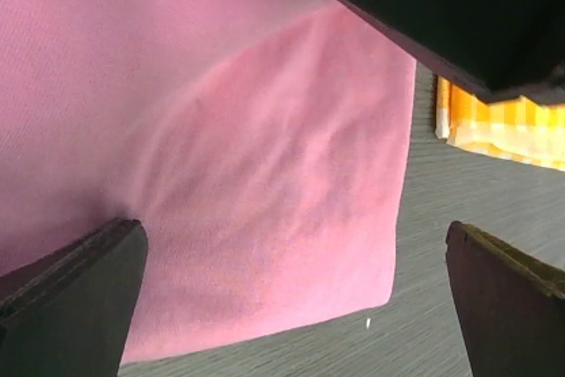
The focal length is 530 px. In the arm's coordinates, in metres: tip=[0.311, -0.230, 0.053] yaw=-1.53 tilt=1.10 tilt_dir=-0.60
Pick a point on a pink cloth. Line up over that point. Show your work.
Pink cloth: at (94, 54)
Going straight down, the gripper lands at: (225, 223)
Error right in the picture: about -0.042 m
Error up in the picture: about 0.048 m
Picture right, in the arm's axes = (cos(yaw), sin(yaw)) = (cos(-1.53), sin(-1.53)) = (0.041, -0.999)
Picture up, in the arm's axes = (-sin(yaw), cos(yaw)) = (0.999, 0.041)
Move = error right * picture right + error up * picture up = -0.042 * (0.041, -0.999) + 0.048 * (0.999, 0.041) = (0.046, 0.044) m
Target = tip + move = (0.311, -0.230) + (0.046, 0.044) = (0.357, -0.186) m
Length of the move = sqrt(0.046^2 + 0.044^2) = 0.064 m
Already lined up (within 0.02 m)? 0.064 >= 0.02, so no
